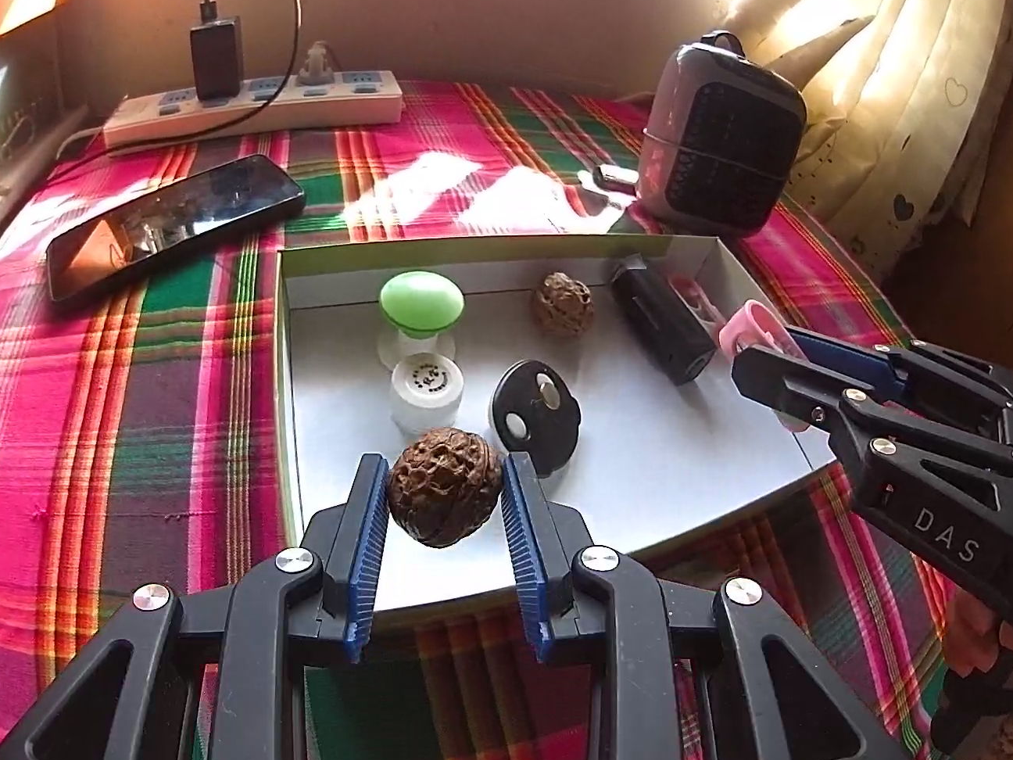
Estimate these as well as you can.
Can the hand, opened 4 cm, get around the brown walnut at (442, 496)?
yes
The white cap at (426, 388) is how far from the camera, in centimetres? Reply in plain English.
The distance between the lens and the white cap at (426, 388) is 17.2 cm.
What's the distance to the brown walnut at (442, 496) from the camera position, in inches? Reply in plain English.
The estimated depth of the brown walnut at (442, 496) from the camera is 4.1 in.
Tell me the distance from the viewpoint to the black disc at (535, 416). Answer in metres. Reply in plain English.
Looking through the camera, the black disc at (535, 416) is about 0.167 m away.
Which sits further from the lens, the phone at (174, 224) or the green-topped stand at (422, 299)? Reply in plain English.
Out of the green-topped stand at (422, 299) and the phone at (174, 224), the one further from the camera is the phone.
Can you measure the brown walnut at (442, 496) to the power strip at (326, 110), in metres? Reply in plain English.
Straight-line distance, the brown walnut at (442, 496) to the power strip at (326, 110): 0.333 m.
